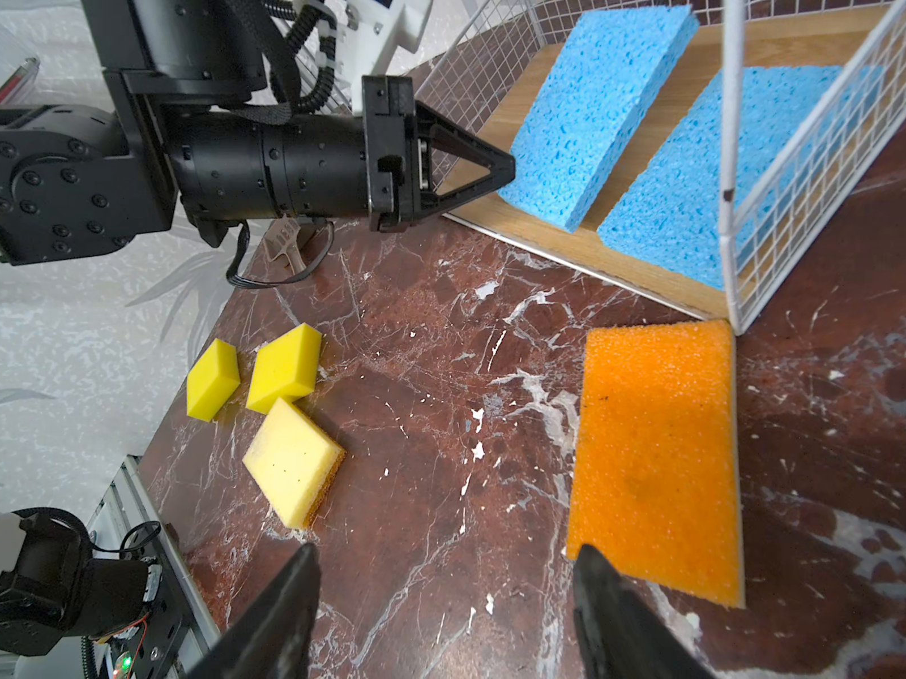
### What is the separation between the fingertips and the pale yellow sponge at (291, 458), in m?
Around 0.288 meters to the pale yellow sponge at (291, 458).

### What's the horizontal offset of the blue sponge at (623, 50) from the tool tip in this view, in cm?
It comes to 11.1 centimeters right.

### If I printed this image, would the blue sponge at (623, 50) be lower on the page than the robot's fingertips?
No.

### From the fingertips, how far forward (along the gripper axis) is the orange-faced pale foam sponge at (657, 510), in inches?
About 2.4 inches.

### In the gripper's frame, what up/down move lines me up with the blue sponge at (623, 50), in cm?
The up/down offset of the blue sponge at (623, 50) from the tool axis, in gripper coordinates, is 13.0 centimeters up.

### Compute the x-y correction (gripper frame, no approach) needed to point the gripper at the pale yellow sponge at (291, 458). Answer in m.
The alignment correction needed for the pale yellow sponge at (291, 458) in the gripper's frame is 0.131 meters left and 0.155 meters down.

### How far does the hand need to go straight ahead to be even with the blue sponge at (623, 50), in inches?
8.3 inches ahead.

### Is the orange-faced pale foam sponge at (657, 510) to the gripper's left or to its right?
Going by the photo, right.

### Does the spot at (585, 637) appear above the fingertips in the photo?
No.

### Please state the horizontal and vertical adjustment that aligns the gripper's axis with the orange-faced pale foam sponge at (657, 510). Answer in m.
The sideways and vertical offset from the gripper's axis to the orange-faced pale foam sponge at (657, 510) is 0.101 meters right and 0.056 meters down.

